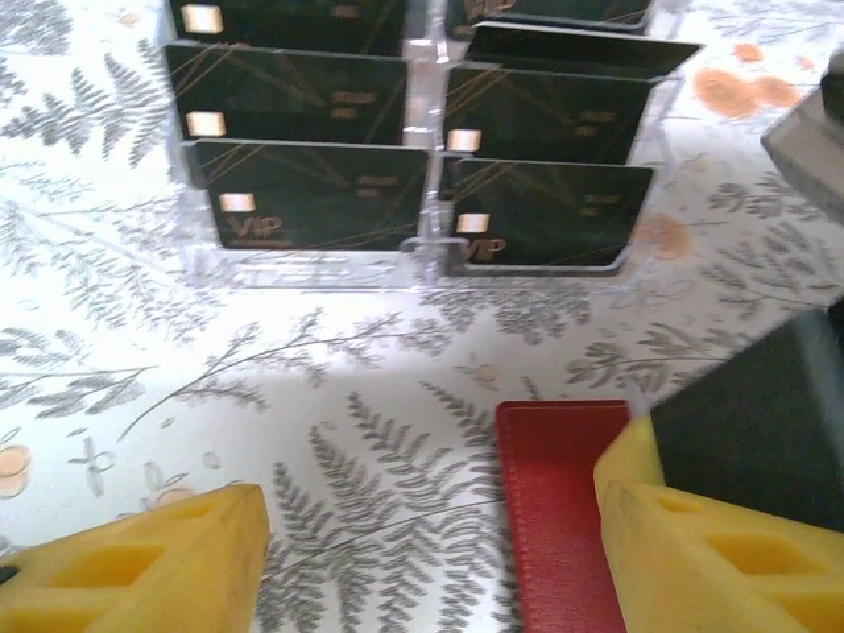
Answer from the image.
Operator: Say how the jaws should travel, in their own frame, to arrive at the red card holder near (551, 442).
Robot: 1.8 inches right, then 2.3 inches down, then 3.5 inches forward
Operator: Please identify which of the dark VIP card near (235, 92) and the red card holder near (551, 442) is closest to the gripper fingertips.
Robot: The red card holder
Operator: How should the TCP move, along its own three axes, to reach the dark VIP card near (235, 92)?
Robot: 2.8 inches left, then 2.5 inches up, then 5.2 inches forward
